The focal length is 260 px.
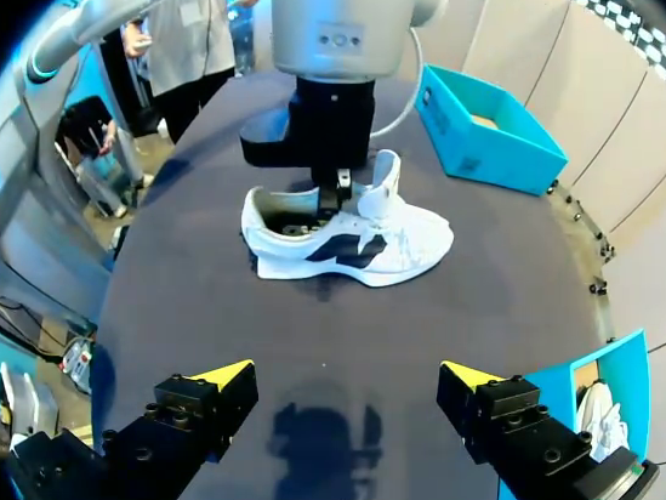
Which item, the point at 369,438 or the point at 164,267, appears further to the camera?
the point at 164,267

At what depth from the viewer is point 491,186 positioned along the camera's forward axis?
0.487 m

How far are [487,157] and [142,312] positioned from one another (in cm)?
68.1

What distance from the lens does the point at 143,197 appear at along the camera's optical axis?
0.434 metres

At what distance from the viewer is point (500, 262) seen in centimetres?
37.9

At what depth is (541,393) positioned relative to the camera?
251 mm

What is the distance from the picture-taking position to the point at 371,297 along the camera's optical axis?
1.115ft

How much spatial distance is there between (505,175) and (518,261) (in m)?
0.207

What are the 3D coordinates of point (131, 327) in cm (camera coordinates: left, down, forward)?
(31.9, 11.0, 29.5)

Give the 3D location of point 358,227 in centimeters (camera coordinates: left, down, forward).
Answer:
(-2.8, -2.5, 28.6)

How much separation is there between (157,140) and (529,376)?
9.302ft

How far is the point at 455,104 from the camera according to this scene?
0.420 metres

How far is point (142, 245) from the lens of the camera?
14.64 inches

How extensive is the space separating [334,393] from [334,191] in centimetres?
22.8

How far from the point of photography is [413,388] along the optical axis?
0.901 feet

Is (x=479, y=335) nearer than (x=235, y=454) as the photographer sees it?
No

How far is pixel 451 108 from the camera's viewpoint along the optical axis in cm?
43.7

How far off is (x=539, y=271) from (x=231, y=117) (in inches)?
31.99

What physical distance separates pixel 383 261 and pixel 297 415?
22.1cm

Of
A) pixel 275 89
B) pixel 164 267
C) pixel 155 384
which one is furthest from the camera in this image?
pixel 275 89

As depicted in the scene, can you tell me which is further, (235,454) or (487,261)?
(487,261)

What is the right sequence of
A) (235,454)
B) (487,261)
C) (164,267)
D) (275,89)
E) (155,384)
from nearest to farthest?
1. (235,454)
2. (155,384)
3. (164,267)
4. (487,261)
5. (275,89)

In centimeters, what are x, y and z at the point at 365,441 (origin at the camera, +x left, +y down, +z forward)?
(-3.6, 22.5, 24.0)
